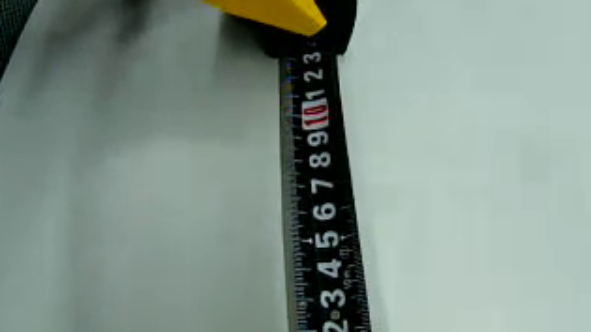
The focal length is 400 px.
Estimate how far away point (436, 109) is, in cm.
16.6
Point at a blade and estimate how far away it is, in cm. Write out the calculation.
Position in the image: (325, 248)
Edges: (285, 232), (358, 223)
Size in the image = sqrt((358 - 285)^2 + (232 - 223)^2) = 74 px
True size: about 2.4 cm
Distance from the camera = focal length * true size / size in the image = 400 * 2.4 / 74 = 13.0 cm
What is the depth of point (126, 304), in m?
0.134
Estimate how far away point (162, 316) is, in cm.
13.3
